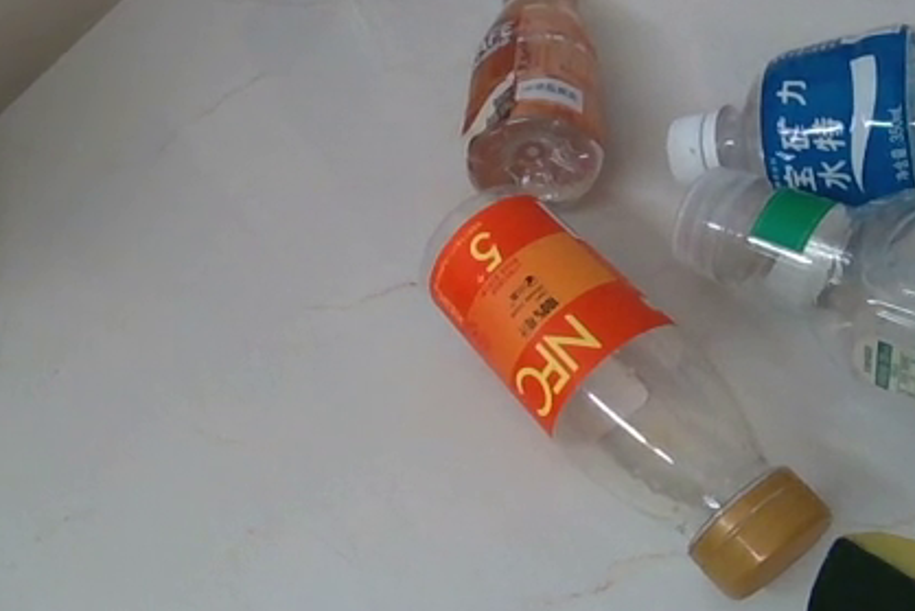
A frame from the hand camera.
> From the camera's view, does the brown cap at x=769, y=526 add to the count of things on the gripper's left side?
No
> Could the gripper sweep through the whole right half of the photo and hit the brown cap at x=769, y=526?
Yes
